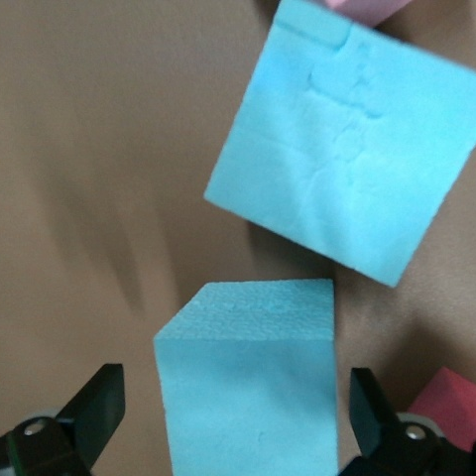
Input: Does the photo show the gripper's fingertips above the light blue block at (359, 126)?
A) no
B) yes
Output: A) no
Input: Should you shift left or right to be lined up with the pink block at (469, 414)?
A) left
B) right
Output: B) right
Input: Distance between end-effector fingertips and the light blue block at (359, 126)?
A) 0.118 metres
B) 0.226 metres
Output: A) 0.118 metres
